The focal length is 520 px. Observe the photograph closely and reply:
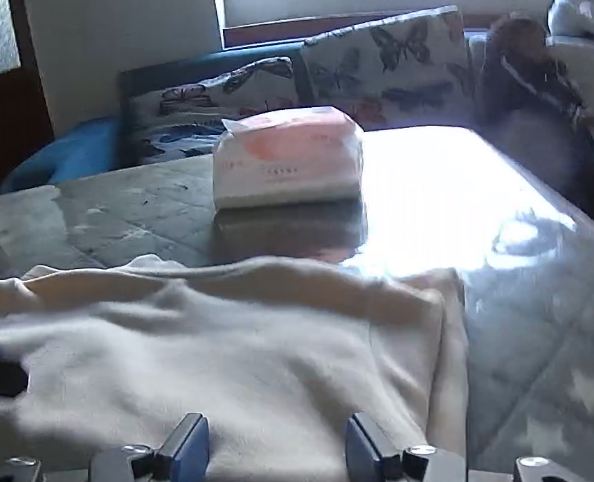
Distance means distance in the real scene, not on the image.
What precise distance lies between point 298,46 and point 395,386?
5.761 feet

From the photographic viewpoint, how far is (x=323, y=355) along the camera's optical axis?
0.655 ft

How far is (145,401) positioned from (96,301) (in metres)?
0.118

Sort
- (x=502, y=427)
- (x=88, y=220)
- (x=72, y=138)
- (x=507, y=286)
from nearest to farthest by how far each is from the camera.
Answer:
(x=502, y=427)
(x=507, y=286)
(x=88, y=220)
(x=72, y=138)

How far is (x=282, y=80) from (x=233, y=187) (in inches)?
57.47

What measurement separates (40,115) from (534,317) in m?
2.258

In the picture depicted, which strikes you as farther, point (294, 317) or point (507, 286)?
point (507, 286)

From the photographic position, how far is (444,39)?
1729 mm

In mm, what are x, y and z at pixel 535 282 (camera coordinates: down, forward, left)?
(21, 272, -137)

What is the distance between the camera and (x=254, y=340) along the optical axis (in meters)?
0.215

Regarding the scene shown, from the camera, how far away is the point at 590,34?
72.61 inches

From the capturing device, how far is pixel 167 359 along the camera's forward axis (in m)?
0.206

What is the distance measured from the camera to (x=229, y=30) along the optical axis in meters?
2.109

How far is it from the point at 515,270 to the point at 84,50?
2038 mm

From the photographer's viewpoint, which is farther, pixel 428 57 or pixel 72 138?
pixel 428 57

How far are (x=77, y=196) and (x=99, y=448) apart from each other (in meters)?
0.439

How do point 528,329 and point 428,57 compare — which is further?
point 428,57

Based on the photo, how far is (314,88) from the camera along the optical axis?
1.778 m

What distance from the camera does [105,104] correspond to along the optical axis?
1.956 m

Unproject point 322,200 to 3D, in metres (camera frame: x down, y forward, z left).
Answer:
(-0.033, 0.416, -0.020)

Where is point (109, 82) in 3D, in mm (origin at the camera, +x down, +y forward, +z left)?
(-662, 1931, 750)

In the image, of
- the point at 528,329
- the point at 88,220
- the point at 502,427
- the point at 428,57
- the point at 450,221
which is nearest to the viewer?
the point at 502,427

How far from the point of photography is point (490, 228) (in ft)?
1.115
